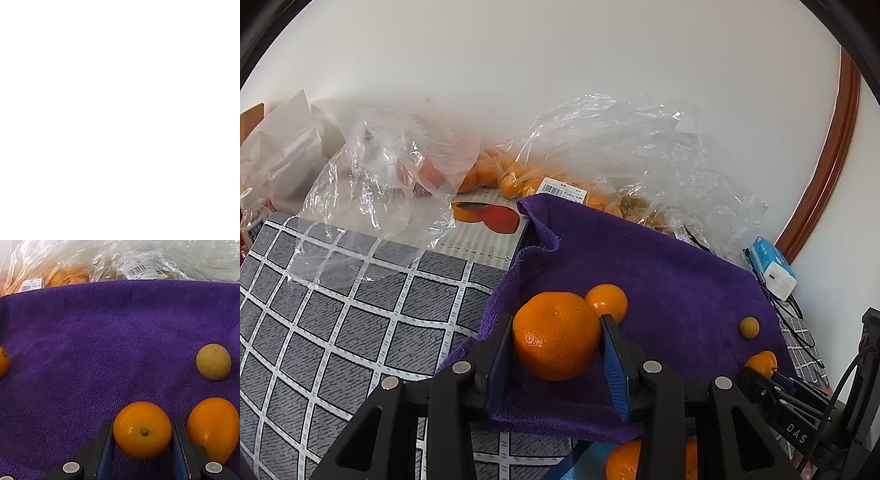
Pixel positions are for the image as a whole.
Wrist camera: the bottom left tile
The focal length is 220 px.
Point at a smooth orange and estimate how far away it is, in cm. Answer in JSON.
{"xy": [142, 430], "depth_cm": 9.9}
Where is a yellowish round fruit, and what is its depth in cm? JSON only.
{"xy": [213, 361], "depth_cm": 14.9}
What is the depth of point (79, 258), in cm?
29.8
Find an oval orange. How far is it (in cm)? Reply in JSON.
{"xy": [213, 429], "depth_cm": 10.7}
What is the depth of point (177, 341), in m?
0.19
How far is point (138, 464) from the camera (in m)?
0.12
